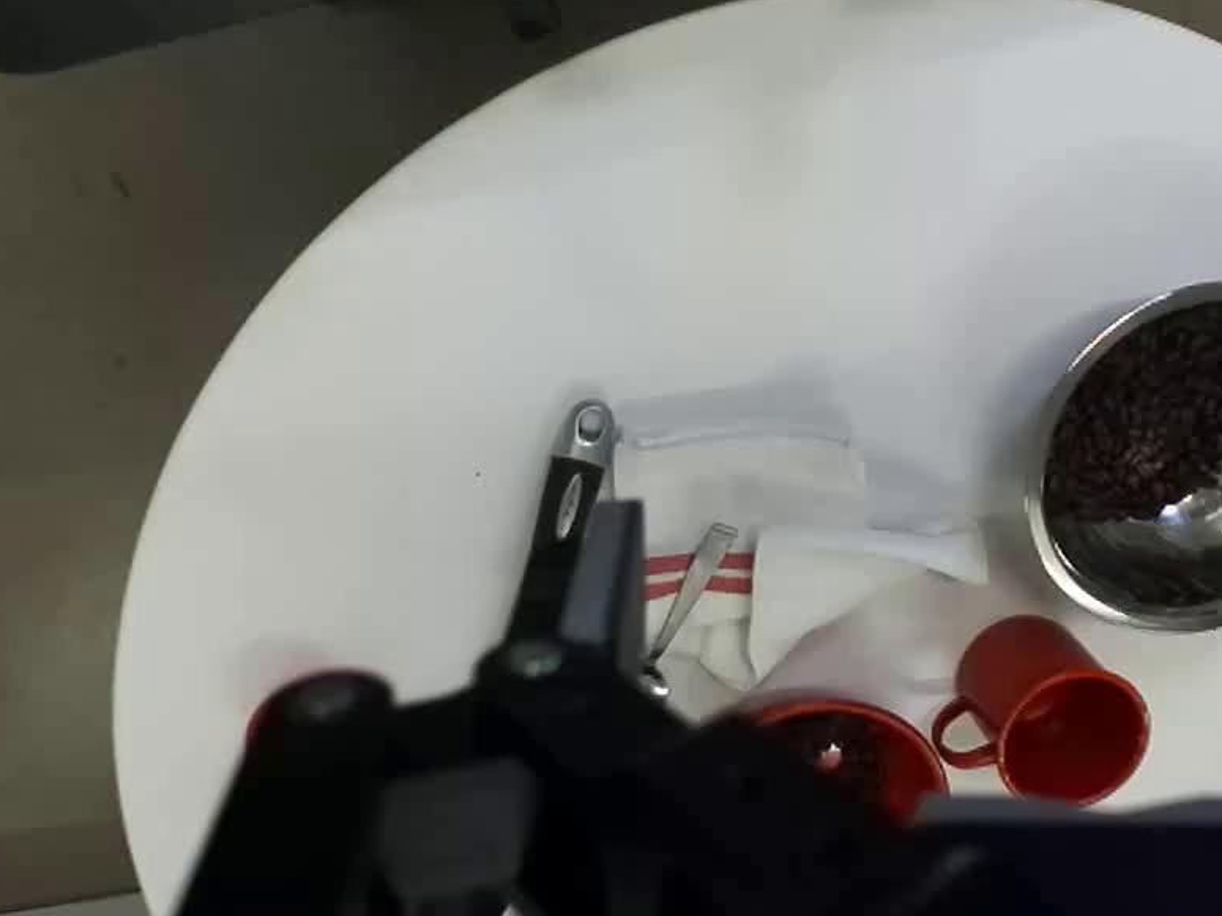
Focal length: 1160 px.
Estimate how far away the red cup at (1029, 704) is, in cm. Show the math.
Real size ≈ 10.9 cm
Opposite edges: (958, 672), (1142, 755)
Apparent size = √((1142 − 958)² + (755 − 672)²) = 202 px
Depth = focal length × real size / apparent size = 1160 × 10.9 / 202 = 62.6 cm
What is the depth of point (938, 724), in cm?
69.9
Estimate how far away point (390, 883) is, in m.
0.106
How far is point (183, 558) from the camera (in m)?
0.634
